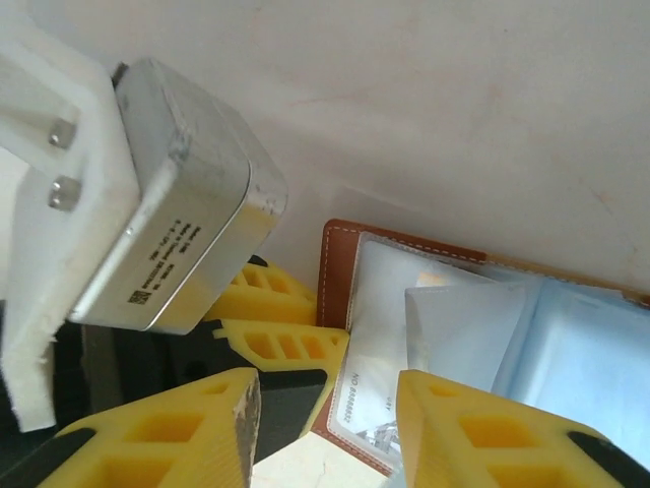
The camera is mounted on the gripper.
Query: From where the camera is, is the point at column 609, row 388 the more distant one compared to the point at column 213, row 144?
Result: yes
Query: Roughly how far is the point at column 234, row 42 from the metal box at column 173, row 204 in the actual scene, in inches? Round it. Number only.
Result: 6
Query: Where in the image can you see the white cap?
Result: not found
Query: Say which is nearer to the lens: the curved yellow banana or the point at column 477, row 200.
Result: not in frame
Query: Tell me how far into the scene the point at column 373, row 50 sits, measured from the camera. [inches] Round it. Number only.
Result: 6
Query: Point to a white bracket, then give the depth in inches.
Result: column 41, row 254, 3 in
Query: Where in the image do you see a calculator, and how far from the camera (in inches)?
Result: calculator not found
